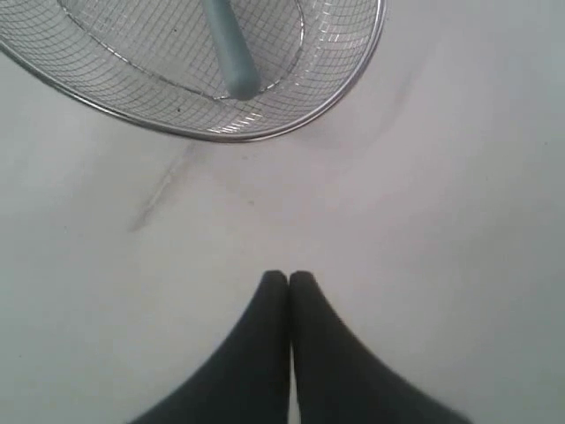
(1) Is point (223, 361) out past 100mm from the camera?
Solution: No
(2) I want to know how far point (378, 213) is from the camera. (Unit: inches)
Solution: It's 12.8in away.
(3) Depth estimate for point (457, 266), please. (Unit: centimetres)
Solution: It's 32.3cm away.
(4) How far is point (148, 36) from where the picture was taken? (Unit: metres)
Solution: Its depth is about 0.325m.
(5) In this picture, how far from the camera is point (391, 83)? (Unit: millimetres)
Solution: 335mm, roughly.
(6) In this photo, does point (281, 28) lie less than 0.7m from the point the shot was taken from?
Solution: Yes
